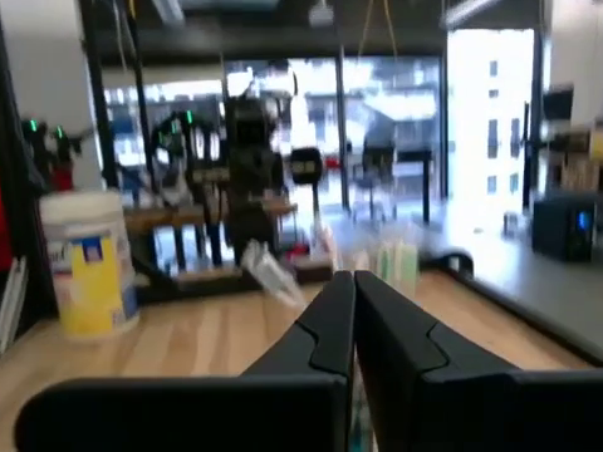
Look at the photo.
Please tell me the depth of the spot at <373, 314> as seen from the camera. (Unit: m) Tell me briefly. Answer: 0.084 m or so.
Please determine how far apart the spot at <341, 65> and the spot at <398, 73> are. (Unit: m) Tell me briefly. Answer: Around 0.699 m, point to point.
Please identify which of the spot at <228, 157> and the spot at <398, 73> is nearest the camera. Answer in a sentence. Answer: The spot at <228, 157> is nearer the lens.
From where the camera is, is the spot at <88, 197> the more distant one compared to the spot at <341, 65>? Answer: No.
